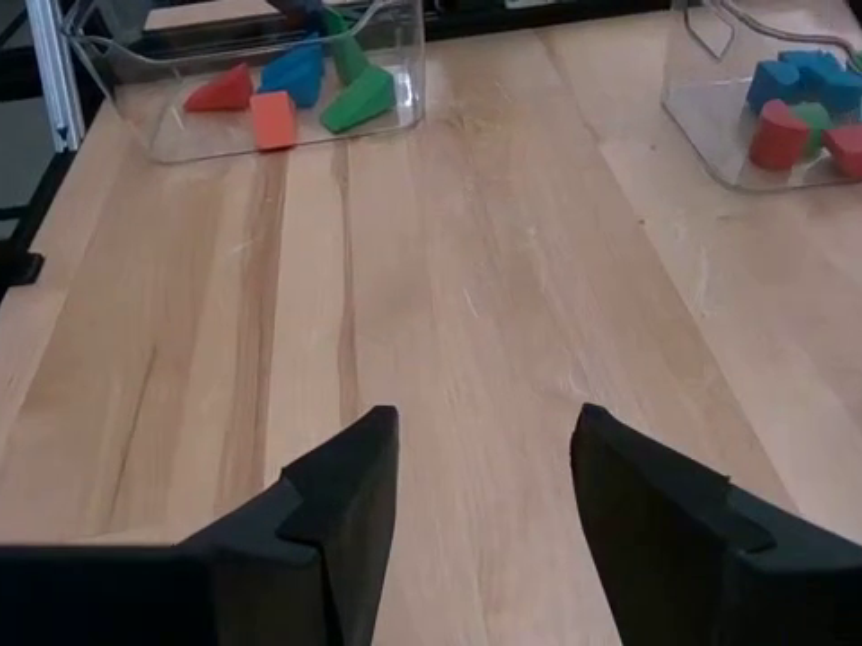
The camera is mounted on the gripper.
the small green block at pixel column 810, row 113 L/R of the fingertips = right
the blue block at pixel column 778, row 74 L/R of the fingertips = right
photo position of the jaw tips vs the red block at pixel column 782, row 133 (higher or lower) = lower
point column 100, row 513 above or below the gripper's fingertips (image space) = below
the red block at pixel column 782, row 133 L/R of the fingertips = right
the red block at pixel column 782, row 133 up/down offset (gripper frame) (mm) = 41 up
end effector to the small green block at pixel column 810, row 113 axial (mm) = 319
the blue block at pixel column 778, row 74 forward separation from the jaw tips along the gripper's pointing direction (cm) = 35
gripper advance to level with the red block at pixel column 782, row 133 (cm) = 31
